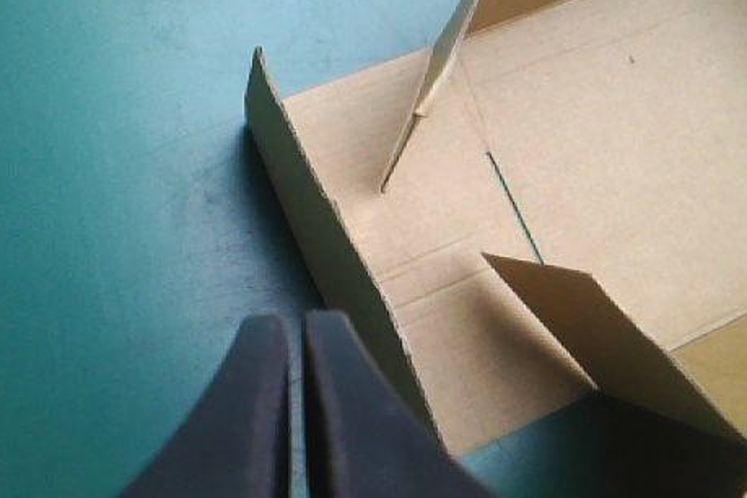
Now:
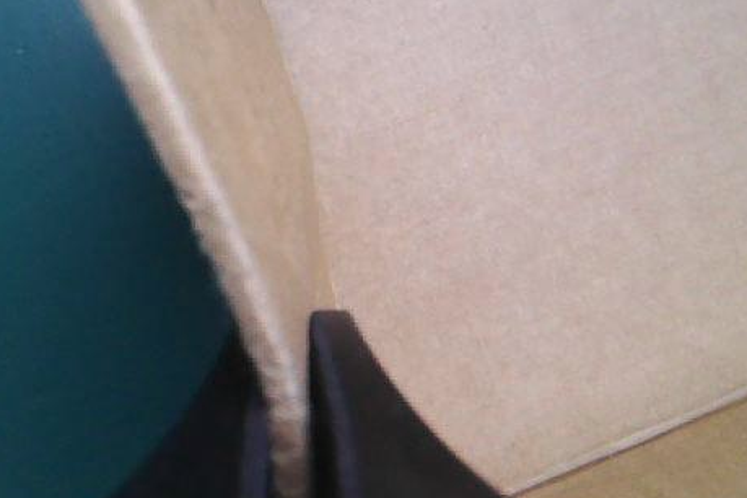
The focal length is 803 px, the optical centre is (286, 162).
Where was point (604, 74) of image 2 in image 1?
[612, 97]
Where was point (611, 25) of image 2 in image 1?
[616, 75]
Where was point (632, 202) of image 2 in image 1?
[627, 163]
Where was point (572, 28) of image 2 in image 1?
[596, 72]
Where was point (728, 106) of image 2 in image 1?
[676, 125]
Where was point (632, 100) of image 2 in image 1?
[627, 112]
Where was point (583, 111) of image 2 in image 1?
[602, 113]
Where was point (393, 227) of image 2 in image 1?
[500, 151]
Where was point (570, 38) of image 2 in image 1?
[595, 77]
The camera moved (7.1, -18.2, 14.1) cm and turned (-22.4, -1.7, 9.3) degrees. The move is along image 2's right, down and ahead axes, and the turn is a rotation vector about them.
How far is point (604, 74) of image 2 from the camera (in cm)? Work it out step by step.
Match in image 1: (612, 97)
Lens distortion: small
Corrected for the turn = (612, 97) rotated by (22.4, 1.7, -9.3) degrees = (641, -316)
Parallax in y = -316 - 74 = -390 px
Pixels from centre = -316 - 162 = -478 px
Depth = (focal length · move down - pixels from centre · move ahead) / parallax = (803 · (-18.2) - (-478) · 14.1) / (-390) = (-14614.6 - (-6739.8)) / (-390) = -7874.8 / (-390) = 20.2 cm
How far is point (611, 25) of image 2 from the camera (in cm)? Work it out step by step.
Match in image 1: (616, 75)
Lens distortion: small
Corrected for the turn = (616, 75) rotated by (22.4, 1.7, -9.3) degrees = (646, -346)
Parallax in y = -346 - 25 = -371 px
Pixels from centre = -346 - 162 = -508 px
Depth = (focal length · move down - pixels from centre · move ahead) / parallax = (803 · (-18.2) - (-508) · 14.1) / (-371) = (-14614.6 - (-7162.8)) / (-371) = -7451.8 / (-371) = 20.1 cm
